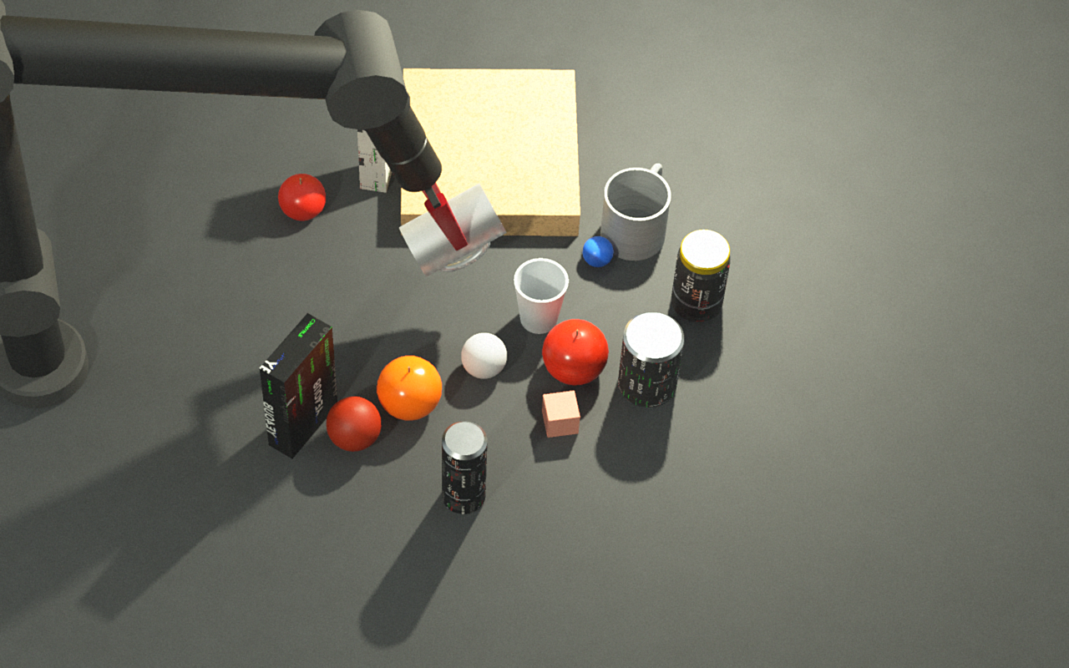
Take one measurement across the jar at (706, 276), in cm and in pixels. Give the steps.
True size ≈ 6.4 cm
Endpoints: (675, 271), (726, 280)
Size in the image = sqrt((726 - 675)^2 + (280 - 271)^2) = 52 px
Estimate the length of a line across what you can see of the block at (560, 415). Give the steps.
True size ≈ 5.2 cm
Endpoints: (558, 392), (563, 435)
Size in the image = sqrt((563 - 558)^2 + (435 - 392)^2) = 43 px
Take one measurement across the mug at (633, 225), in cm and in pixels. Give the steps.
True size ≈ 12.0 cm
Endpoints: (630, 260), (640, 168)
Size in the image = sqrt((640 - 630)^2 + (260 - 168)^2) = 93 px
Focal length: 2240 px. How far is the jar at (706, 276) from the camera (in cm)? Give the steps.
Distance = focal length * true size / size in the image = 2240 * 6.4 / 52 = 275.7 cm
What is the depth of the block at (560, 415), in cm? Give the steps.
Distance = focal length * true size / size in the image = 2240 * 5.2 / 43 = 270.9 cm
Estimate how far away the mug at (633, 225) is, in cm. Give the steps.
Distance = focal length * true size / size in the image = 2240 * 12.0 / 93 = 289.0 cm
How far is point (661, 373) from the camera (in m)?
2.722
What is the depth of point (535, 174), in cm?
293.2
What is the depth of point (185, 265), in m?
2.887
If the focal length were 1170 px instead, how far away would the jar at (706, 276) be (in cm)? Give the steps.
Distance = focal length * true size / size in the image = 1170 * 6.4 / 52 = 144.0 cm
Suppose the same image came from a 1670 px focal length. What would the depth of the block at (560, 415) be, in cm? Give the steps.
Distance = focal length * true size / size in the image = 1670 * 5.2 / 43 = 202.0 cm
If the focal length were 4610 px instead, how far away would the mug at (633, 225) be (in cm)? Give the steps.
Distance = focal length * true size / size in the image = 4610 * 12.0 / 93 = 594.8 cm
